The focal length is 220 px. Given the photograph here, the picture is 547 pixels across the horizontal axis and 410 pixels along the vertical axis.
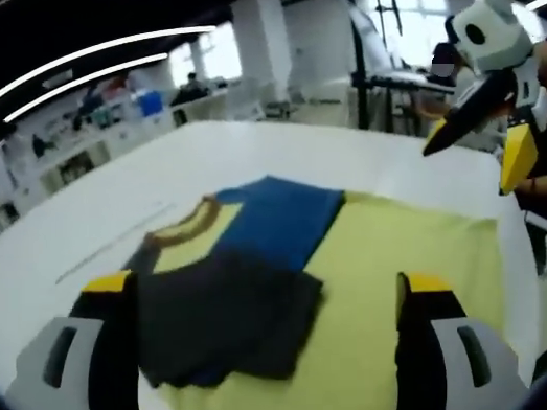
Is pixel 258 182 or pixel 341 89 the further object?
pixel 341 89

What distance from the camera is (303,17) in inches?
134.69

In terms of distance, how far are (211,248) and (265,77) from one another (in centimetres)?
435.0

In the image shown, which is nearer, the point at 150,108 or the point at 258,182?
the point at 258,182

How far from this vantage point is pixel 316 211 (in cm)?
28.8

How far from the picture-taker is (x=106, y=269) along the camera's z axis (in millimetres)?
243

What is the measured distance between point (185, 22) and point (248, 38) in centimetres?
180.2

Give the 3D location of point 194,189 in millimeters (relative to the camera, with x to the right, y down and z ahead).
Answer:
(-151, -27, 404)

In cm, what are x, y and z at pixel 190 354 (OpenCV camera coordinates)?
(-6.7, 12.8, 14.8)

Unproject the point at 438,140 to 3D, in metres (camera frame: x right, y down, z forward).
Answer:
(0.178, -0.063, 0.183)

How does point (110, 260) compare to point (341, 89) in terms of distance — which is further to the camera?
point (341, 89)

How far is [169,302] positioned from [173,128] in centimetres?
235.0

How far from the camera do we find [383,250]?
220 mm

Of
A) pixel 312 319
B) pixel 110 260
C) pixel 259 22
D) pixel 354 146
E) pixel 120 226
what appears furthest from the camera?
pixel 259 22

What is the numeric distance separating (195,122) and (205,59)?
17.019ft

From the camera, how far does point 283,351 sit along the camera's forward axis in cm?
14.5

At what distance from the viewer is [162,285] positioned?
0.216 m

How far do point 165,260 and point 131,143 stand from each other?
2097mm

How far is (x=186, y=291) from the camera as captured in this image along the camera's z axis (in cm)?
20.8

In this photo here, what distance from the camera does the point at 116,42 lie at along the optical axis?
9.312ft

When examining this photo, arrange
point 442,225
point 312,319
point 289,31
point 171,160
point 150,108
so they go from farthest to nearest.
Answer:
point 289,31, point 150,108, point 171,160, point 442,225, point 312,319

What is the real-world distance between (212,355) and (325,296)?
0.112 meters

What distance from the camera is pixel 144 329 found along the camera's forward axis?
166 millimetres
